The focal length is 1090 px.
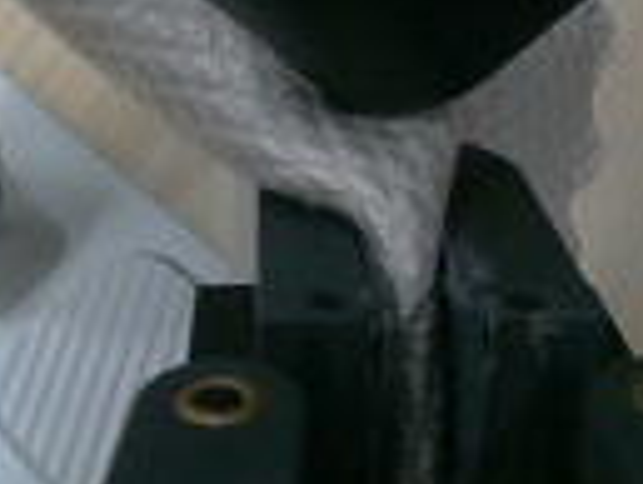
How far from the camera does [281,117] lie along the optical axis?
0.082m

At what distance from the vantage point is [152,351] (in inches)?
6.92

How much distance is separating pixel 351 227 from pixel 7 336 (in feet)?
0.385

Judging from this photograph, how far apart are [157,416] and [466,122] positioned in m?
0.043

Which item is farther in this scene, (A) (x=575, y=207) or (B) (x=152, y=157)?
(B) (x=152, y=157)

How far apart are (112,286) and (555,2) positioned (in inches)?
5.02

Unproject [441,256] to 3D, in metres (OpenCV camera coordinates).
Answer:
(0.009, 0.001, 0.085)

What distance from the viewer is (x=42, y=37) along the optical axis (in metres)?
0.242

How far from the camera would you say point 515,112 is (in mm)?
101

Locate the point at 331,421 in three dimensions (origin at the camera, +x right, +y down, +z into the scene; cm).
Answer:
(0.1, 1.2, 7.7)

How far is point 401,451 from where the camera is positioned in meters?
0.084

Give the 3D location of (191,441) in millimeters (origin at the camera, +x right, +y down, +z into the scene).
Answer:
(-8, 12, 65)

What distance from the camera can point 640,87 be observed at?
21.0cm

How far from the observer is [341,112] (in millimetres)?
81

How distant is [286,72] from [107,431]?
104 mm

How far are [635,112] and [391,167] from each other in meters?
0.138

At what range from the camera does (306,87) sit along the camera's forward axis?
82 mm

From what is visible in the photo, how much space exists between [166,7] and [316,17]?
1.9 centimetres

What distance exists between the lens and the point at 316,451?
0.078m
